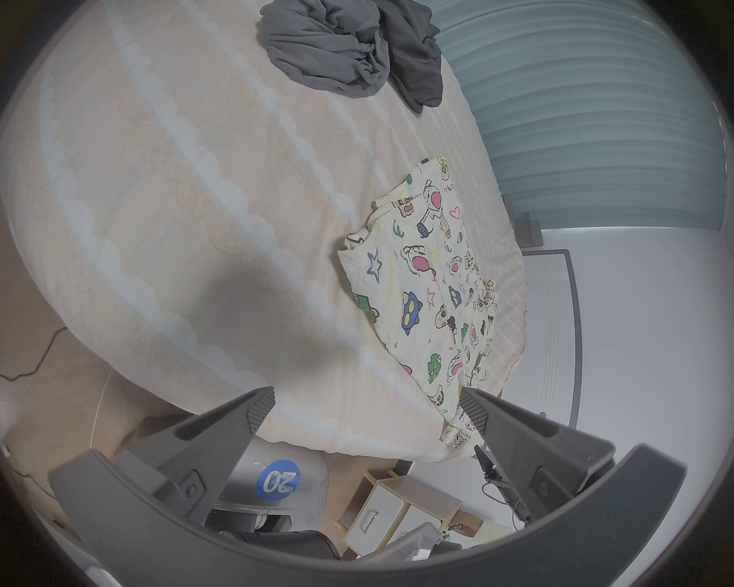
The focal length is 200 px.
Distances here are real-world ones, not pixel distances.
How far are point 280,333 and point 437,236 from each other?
254 mm

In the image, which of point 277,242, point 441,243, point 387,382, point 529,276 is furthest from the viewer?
point 529,276

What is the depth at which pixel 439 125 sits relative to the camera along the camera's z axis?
0.355 metres

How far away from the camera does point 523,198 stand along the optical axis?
4.191 ft

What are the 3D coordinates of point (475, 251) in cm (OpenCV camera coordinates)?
(28.3, -10.9, 46.7)

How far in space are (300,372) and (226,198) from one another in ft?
0.422

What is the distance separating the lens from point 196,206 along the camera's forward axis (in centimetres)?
8.6

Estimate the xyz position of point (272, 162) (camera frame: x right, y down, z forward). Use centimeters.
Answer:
(-6.7, -9.4, 11.8)

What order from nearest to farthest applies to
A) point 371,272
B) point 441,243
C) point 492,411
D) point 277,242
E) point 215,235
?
point 492,411 < point 215,235 < point 277,242 < point 371,272 < point 441,243

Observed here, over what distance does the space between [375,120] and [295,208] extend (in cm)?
17.5

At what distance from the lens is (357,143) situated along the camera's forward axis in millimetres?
177

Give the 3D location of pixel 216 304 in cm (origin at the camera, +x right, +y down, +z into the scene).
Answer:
(-8.7, 0.6, 9.8)

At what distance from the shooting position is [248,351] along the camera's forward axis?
0.112m

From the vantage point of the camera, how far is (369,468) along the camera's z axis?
0.821 metres

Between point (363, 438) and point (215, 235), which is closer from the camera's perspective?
point (215, 235)

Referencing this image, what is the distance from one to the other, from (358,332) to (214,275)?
121 millimetres

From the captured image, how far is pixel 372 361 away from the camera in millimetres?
191

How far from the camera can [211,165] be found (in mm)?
89

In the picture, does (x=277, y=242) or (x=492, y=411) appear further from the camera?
(x=277, y=242)

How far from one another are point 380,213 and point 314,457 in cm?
47.5

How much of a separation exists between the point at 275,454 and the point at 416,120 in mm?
645

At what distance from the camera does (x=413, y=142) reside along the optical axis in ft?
0.854

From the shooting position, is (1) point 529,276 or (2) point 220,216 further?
(1) point 529,276
